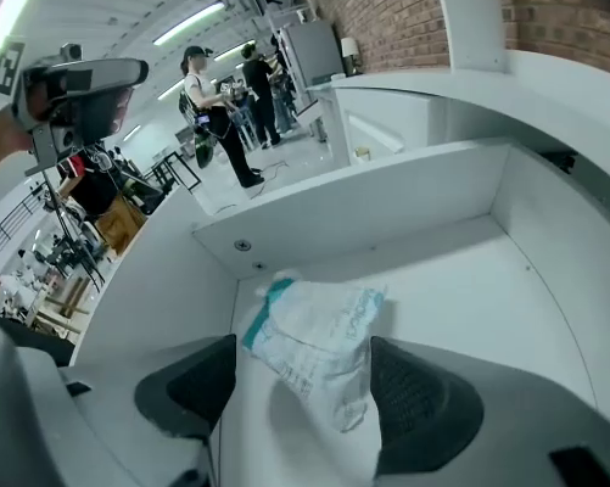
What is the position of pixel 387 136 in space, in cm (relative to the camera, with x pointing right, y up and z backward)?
(11.8, 15.2, -23.3)

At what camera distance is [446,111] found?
0.12 metres

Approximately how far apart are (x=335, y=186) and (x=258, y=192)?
1893 mm

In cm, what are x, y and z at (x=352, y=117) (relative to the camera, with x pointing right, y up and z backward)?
(10.7, 28.1, -36.4)

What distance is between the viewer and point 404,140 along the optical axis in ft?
0.63

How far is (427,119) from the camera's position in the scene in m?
0.13

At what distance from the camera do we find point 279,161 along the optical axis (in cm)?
242.2

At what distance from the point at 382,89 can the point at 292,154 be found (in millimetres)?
2515

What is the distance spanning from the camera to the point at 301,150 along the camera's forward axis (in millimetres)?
2456

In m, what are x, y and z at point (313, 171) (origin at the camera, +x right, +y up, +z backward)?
(0.090, 0.753, -1.857)

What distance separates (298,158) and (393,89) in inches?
89.81

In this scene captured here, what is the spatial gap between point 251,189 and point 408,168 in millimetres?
2105

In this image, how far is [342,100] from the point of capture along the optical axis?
37.2 centimetres

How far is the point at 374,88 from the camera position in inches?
7.83

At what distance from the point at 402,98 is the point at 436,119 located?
0.05 meters

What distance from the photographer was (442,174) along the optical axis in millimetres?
126

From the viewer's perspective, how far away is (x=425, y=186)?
5.29 inches
